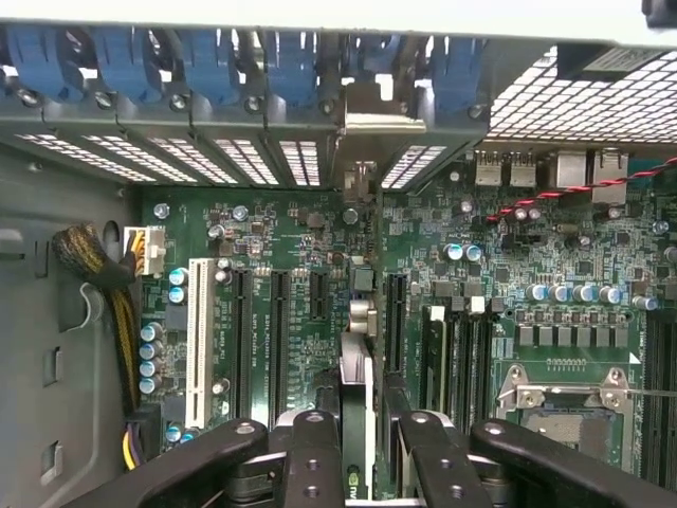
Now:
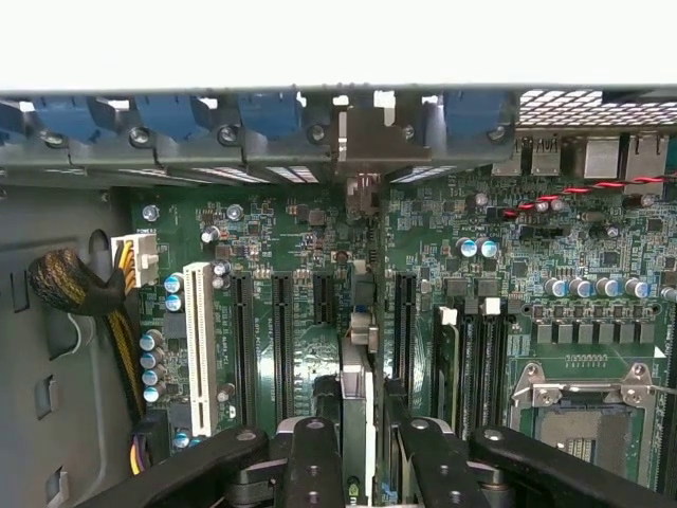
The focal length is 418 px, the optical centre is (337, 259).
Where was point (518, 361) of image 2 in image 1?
[503, 363]
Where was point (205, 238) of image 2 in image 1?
[212, 234]
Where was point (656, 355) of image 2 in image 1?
[631, 360]
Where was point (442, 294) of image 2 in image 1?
[431, 296]
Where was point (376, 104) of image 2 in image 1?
[376, 81]
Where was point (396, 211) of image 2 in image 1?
[388, 217]
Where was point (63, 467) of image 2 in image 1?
[59, 441]
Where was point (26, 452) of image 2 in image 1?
[29, 416]
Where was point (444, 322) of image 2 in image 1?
[433, 318]
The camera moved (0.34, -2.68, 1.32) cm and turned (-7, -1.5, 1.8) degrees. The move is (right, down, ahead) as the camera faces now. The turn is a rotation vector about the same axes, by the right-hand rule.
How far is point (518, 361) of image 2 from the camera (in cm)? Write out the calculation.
In image 1: (503, 363)
Lens distortion: small
With the camera's turn undone = (503, 363) rotated by (7, 1.5, -1.8) degrees = (514, 306)
Shift in y = 306 - 361 = -55 px
Pixels from centre = 306 - 259 = 47 px
Depth = (focal length * move down - pixels from centre * move ahead) / shift = (418 * (-2.68) - 47 * 1.32) / (-55) = (-1120.24 - 62.04) / (-55) = -1182.28 / (-55) = 21.5 cm
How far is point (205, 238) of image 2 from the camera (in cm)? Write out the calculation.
In image 1: (212, 234)
Lens distortion: small
With the camera's turn undone = (212, 234) rotated by (7, 1.5, -1.8) degrees = (221, 186)
Shift in y = 186 - 238 = -52 px
Pixels from centre = 186 - 259 = -73 px
Depth = (focal length * move down - pixels from centre * move ahead) / shift = (418 * (-2.68) - (-73) * 1.32) / (-52) = (-1120.24 - (-96.36)) / (-52) = -1023.88 / (-52) = 19.7 cm
